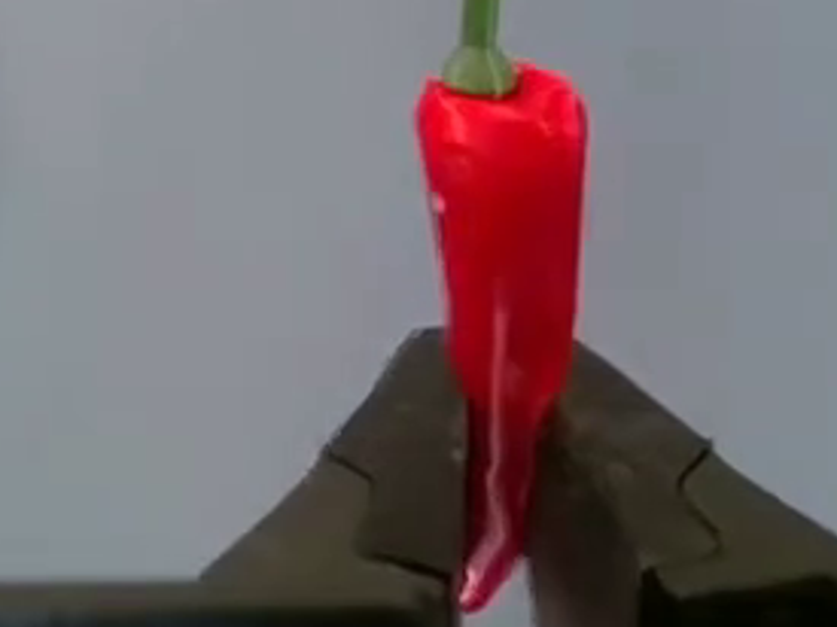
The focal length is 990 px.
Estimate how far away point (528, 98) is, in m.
0.09
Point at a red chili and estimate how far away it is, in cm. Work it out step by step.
Location: (503, 235)
Endpoints: (435, 247), (584, 233)
Size in pixels = sqrt((584 - 435)**2 + (247 - 233)**2) = 150 px
True size ~ 1.4 cm
Depth = focal length * true size / size in pixels = 990 * 1.4 / 150 = 9.2 cm
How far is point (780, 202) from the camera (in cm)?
27.6
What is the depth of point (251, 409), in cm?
31.2
